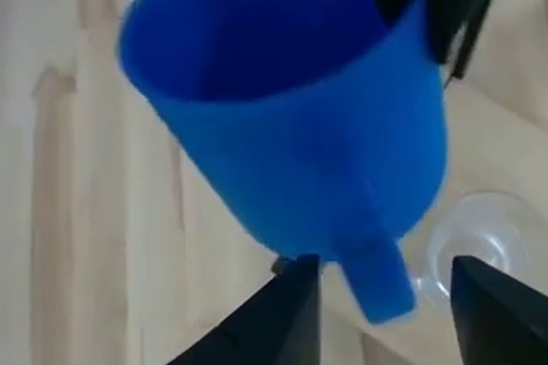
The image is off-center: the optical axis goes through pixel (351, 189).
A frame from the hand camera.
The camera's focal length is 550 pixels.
Input: To reach the blue mug, what x, y, z offset in inches should be added to the fingertip position? Axes are the camera's: x forward, y right, z up.
Output: (0.6, -0.9, 1.2)
